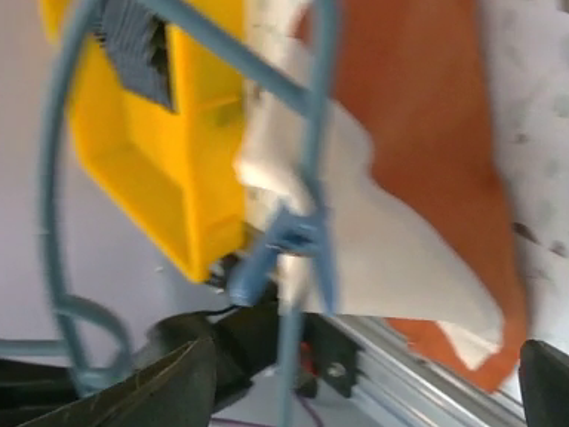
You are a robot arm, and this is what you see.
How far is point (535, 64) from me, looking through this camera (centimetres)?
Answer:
27.6 centimetres
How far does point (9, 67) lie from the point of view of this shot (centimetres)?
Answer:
63.1 centimetres
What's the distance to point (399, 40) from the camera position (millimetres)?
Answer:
259 millimetres
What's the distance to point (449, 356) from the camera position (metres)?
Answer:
0.395 metres
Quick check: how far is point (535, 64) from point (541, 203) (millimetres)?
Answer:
72 millimetres
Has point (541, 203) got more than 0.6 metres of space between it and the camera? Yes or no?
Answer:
no
